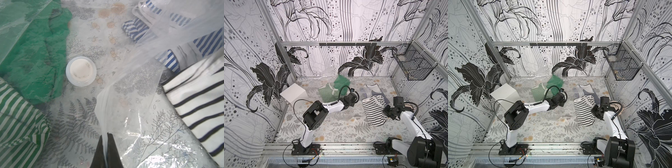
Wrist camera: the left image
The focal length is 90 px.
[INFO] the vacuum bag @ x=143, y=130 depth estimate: 15 centimetres
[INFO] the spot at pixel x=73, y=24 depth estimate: 21 centimetres
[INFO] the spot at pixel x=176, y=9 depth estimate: 23 centimetres
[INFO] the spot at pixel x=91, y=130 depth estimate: 15 centimetres
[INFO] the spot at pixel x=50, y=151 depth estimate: 13 centimetres
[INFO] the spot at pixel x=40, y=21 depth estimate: 20 centimetres
